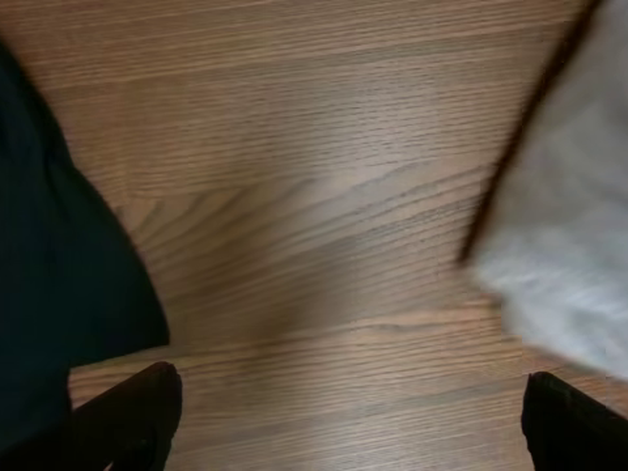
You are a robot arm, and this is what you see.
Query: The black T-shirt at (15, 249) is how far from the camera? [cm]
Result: 32.1 cm
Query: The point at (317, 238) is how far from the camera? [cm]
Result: 33.8 cm
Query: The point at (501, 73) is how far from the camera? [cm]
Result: 32.9 cm
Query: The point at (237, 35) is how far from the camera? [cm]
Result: 32.6 cm
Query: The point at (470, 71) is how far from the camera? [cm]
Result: 32.8 cm
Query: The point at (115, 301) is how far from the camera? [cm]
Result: 33.4 cm
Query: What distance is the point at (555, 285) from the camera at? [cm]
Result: 33.1 cm
